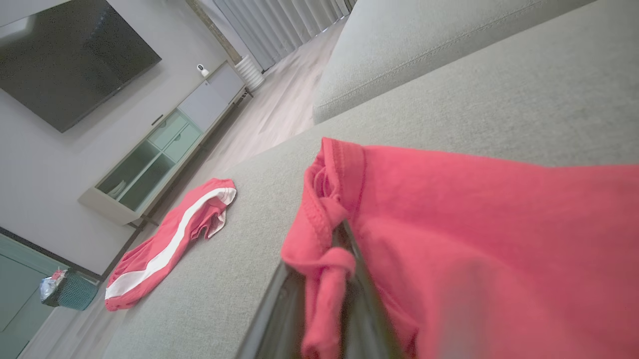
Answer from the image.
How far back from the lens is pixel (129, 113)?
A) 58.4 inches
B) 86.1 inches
B)

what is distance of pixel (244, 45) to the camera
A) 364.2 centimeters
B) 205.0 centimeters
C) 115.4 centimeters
A)

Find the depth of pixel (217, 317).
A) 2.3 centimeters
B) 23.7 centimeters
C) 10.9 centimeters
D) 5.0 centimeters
B)

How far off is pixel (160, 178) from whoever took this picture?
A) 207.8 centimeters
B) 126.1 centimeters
A)

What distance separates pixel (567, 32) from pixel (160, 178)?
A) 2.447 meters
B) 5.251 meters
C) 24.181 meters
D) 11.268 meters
A)

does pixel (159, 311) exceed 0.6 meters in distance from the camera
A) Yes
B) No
B)

